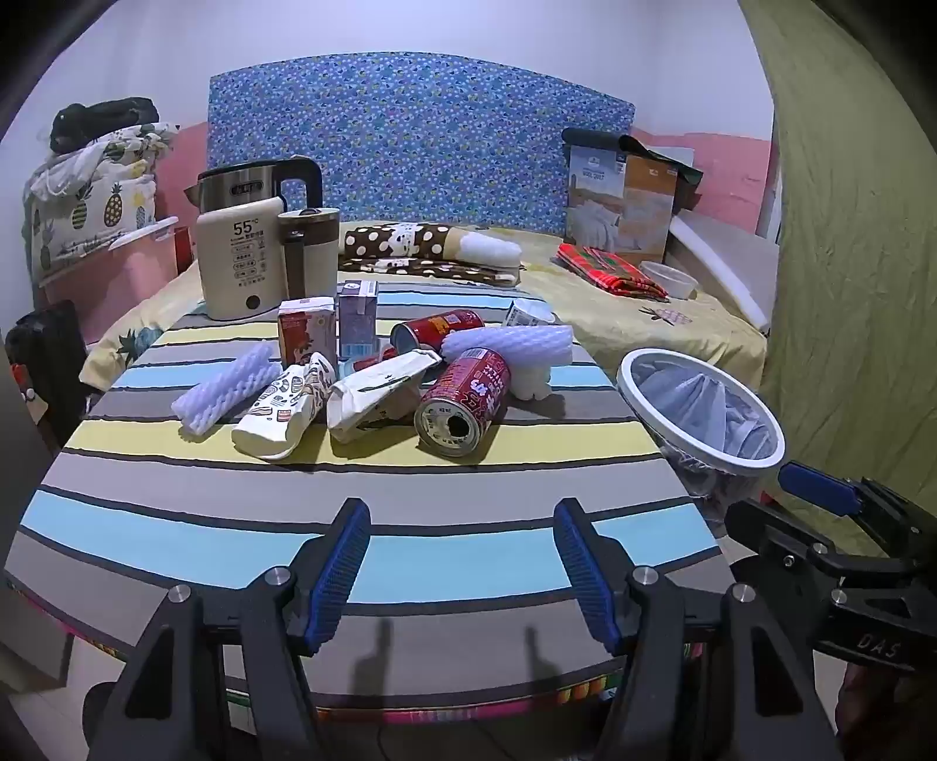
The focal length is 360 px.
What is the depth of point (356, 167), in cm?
119.3
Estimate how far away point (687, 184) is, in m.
1.10
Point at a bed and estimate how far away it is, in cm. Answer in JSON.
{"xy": [645, 328], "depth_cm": 75.7}
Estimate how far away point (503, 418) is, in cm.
30.0
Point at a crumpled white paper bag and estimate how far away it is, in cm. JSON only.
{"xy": [375, 393], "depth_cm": 23.9}
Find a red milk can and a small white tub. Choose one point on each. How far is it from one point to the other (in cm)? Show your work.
Red milk can: at (460, 404), depth ≈ 23.2 cm
Small white tub: at (527, 314), depth ≈ 32.6 cm
Gap across the image ≈ 10.6 cm
Depth gap = 32.6 − 23.2 = 9.4 cm
Straight-line distance = √(gap across the image² + depth gap²) = √(10.6² + 9.4²) = 14.2 cm
